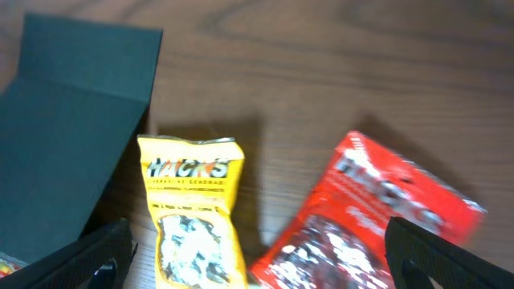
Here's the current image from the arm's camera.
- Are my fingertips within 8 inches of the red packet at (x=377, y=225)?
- Yes.
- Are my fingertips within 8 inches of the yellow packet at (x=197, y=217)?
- Yes.
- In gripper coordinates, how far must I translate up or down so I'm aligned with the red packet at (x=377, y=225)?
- Down 2.8 inches.
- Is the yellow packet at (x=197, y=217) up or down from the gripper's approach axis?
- Down.
